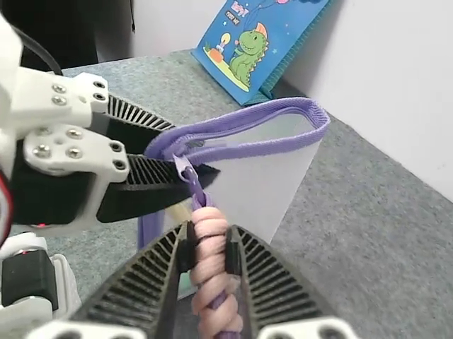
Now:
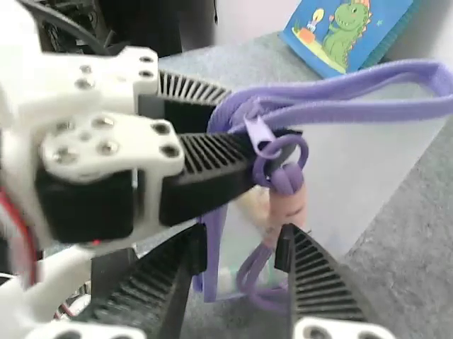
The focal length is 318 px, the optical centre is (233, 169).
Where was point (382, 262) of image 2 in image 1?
hidden
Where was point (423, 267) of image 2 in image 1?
[302, 254]
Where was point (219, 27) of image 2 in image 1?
[137, 35]
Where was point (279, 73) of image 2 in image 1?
[191, 88]
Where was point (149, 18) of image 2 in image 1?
[61, 20]
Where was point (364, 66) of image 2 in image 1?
[263, 87]
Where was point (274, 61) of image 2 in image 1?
[187, 77]
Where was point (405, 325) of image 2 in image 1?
hidden
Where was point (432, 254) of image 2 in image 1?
[310, 243]
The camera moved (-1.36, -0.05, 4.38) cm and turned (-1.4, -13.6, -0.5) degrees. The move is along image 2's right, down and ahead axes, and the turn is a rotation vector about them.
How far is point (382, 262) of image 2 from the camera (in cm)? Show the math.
Match in image 1: hidden, so can't triangulate
Depth ≈ 30.6 cm
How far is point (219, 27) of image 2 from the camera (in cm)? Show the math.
Match in image 1: (137, 35)
Lens distortion: small
Without the rotation = (137, 35) rotated by (1.4, 13.6, 0.5) degrees = (216, 31)
Disparity in y = 31 − 27 = 4 px, too small to triangulate
Depth ≈ 128.6 cm
